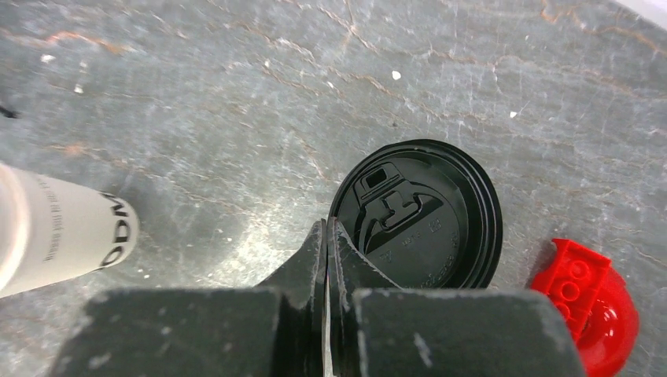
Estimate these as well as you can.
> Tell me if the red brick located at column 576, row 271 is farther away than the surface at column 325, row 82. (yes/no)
No.
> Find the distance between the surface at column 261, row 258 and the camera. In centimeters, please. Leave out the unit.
27.5
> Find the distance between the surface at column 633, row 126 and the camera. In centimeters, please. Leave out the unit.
26.0
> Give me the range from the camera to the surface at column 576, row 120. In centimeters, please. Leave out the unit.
26.4
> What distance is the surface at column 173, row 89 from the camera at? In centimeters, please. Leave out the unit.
30.1
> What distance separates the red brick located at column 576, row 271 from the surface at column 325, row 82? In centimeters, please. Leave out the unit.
23.5
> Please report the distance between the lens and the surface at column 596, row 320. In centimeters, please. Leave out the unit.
23.6
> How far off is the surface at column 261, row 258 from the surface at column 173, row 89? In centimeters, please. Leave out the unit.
17.0
